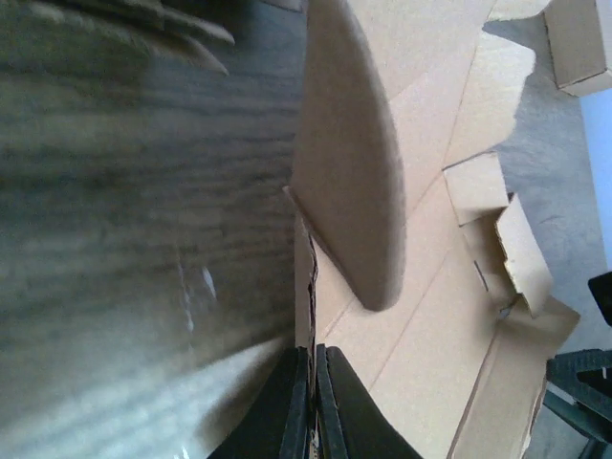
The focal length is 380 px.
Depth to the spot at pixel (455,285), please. 266 mm, roughly.
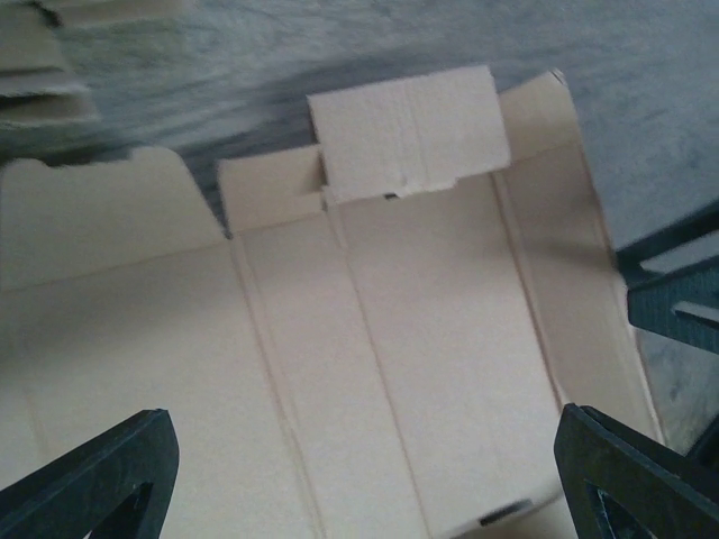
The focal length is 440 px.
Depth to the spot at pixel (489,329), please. 257 mm, roughly.
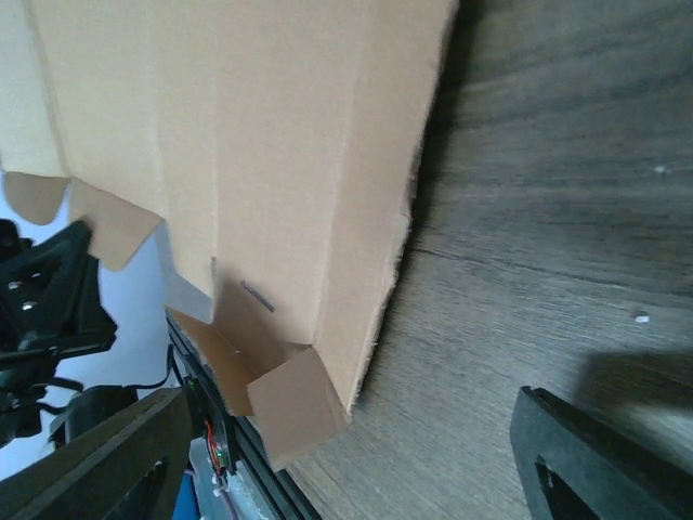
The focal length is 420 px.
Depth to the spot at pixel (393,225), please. 135 mm, roughly.
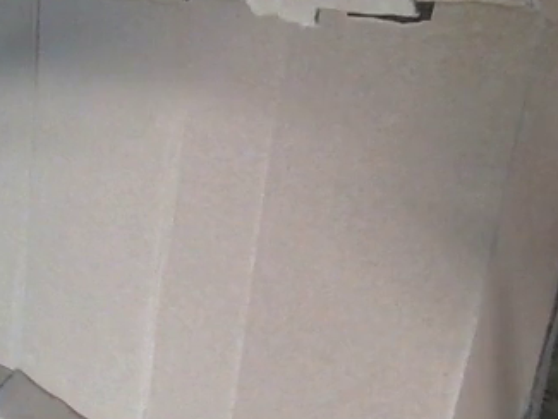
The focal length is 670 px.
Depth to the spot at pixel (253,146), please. 208 mm, roughly.
